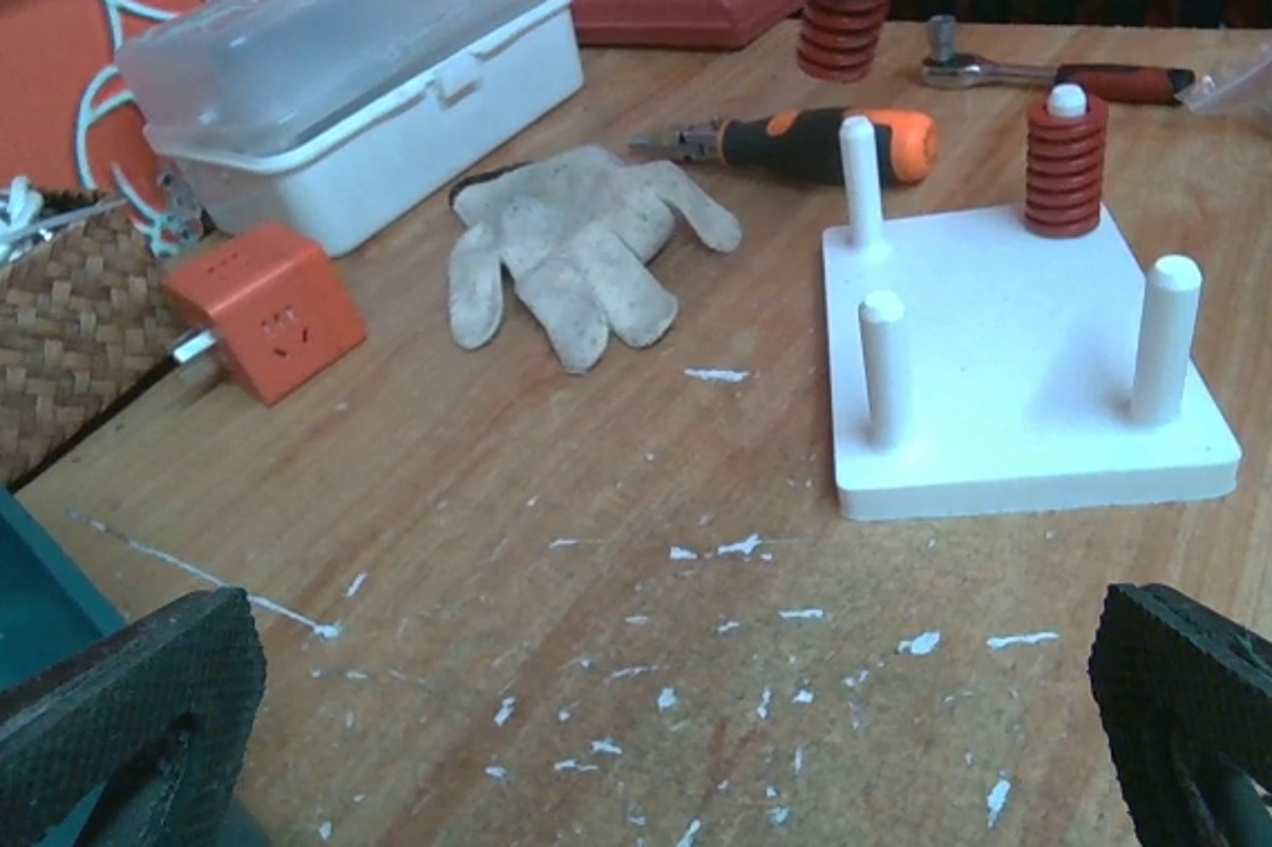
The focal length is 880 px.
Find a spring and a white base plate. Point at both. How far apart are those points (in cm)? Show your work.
Spring: at (1062, 144), depth ~ 33.5 cm
White base plate: at (1022, 320), depth ~ 32.3 cm
Difference in the image plane ~ 7.1 cm
Depth difference = 33.5 - 32.3 = 1.2 cm
Total distance = sqrt(difference in the image plane**2 + depth difference**2) = sqrt(7.1**2 + 1.2**2) = 7.2 cm
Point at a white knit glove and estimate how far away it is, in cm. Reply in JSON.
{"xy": [575, 222], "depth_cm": 44.1}
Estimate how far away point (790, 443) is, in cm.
32.0
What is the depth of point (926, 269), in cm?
36.1
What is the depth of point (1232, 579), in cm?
24.1
